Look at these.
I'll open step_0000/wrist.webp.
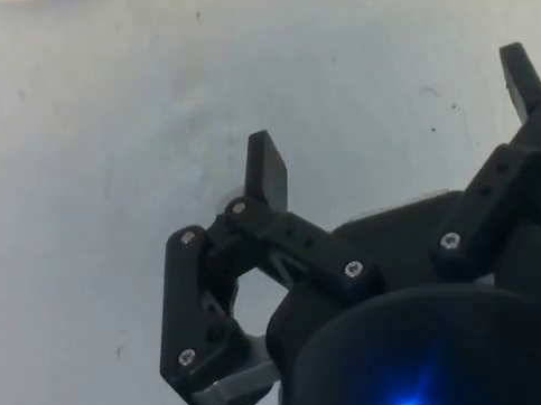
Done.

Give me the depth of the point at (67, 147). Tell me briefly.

Estimated at 45.9 centimetres.

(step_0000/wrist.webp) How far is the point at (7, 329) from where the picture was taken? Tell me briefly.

About 58.1 centimetres.

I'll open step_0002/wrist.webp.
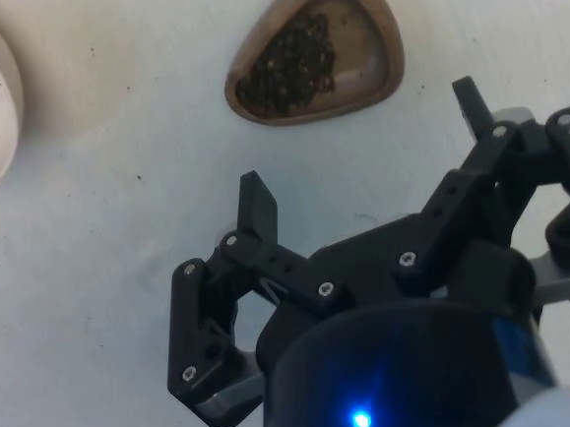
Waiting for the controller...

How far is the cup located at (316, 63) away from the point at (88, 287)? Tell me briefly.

Close to 23.2 centimetres.

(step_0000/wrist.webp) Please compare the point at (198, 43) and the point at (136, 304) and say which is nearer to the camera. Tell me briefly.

Closer: the point at (198, 43)

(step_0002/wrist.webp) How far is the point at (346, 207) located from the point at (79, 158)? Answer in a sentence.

My estimate is 16.9 centimetres.

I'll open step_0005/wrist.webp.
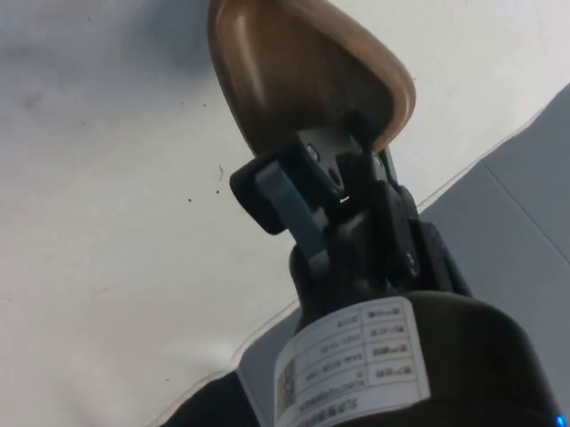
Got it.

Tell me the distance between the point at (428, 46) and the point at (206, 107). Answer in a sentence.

It's about 15.5 centimetres.

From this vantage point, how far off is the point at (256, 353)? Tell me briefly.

Estimated at 121.7 centimetres.

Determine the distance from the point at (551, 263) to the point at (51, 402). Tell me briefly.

Roughly 85.1 centimetres in a straight line.

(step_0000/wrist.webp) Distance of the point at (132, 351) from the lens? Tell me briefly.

Around 59.2 centimetres.

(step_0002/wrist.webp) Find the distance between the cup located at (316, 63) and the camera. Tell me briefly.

Roughly 32.2 centimetres from the viewpoint.

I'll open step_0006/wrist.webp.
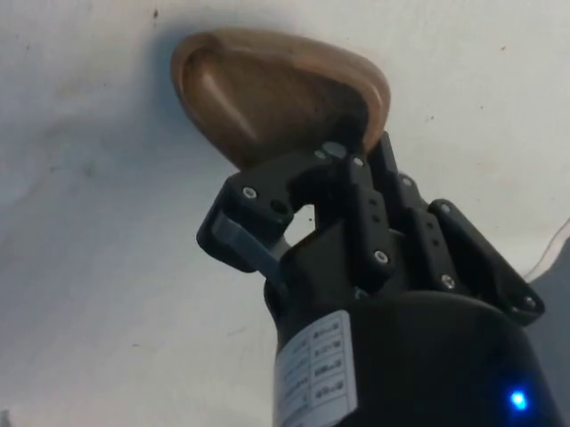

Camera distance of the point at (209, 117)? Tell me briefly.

Roughly 25.3 centimetres from the viewpoint.

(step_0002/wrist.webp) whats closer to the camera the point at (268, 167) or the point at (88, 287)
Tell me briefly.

Should be the point at (268, 167).

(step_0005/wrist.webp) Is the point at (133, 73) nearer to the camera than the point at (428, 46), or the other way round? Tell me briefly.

Going with the point at (133, 73).

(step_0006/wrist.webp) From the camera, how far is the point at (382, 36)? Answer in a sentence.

It's about 28.7 centimetres away.

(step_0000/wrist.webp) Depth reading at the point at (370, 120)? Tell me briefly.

Approximately 43.4 centimetres.

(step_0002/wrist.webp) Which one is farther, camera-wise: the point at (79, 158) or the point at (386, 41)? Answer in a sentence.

The point at (79, 158) lies farther out.

